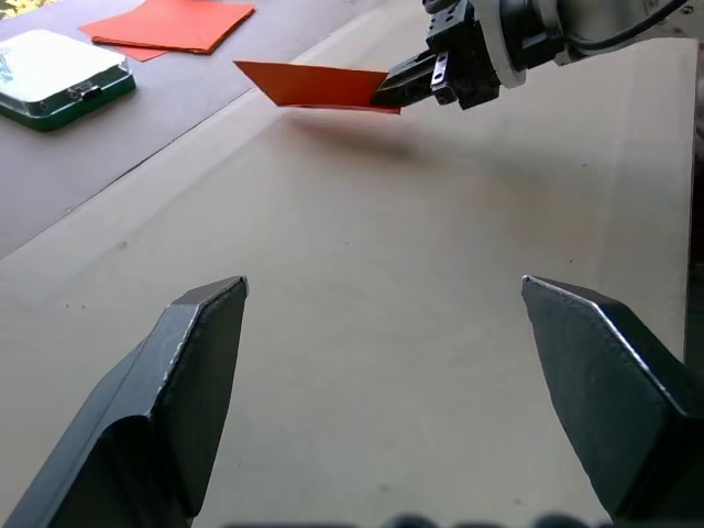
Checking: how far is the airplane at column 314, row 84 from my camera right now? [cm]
34.3 cm

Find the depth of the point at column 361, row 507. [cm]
17.3 cm

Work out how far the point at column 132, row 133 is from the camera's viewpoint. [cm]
35.1 cm

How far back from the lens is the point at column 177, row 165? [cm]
32.3 cm

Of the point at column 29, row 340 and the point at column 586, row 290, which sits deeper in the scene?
The point at column 29, row 340

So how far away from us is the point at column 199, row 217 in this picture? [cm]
28.6 cm

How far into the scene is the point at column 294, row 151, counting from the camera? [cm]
33.2 cm

